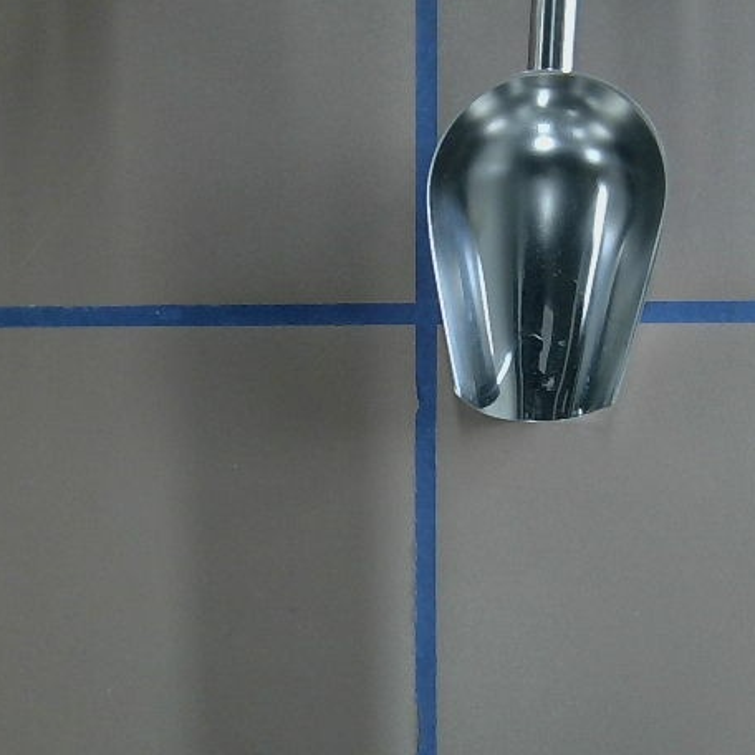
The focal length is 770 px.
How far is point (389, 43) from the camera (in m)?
0.355
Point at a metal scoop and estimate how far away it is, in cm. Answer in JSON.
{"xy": [547, 187], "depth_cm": 31.4}
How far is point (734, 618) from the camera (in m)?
0.348
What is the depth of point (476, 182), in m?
0.317
